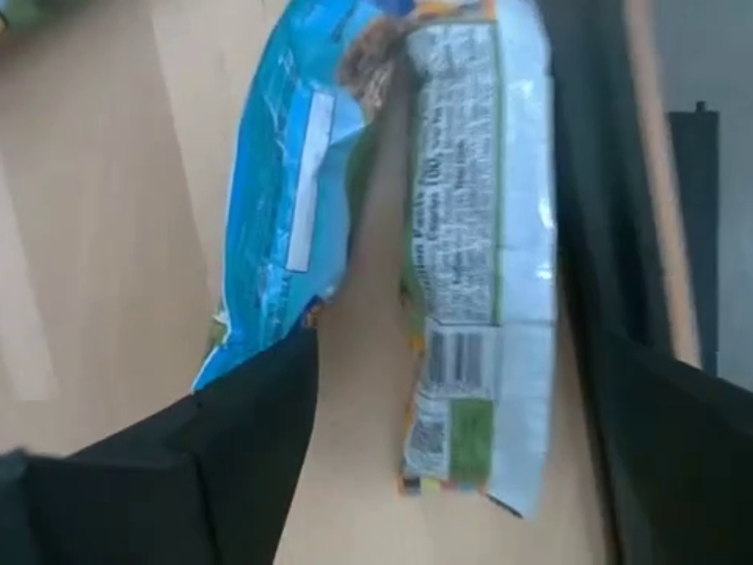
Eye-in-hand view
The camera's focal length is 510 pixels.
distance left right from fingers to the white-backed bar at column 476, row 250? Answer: I'd say 6 mm right.
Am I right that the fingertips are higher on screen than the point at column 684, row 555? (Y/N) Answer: Y.
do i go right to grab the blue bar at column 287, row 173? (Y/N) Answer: N
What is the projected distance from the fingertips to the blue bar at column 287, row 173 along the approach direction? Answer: 21 mm forward.
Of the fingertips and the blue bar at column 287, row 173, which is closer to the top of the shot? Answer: The blue bar at column 287, row 173 is nearer the top of the shot than the fingertips.
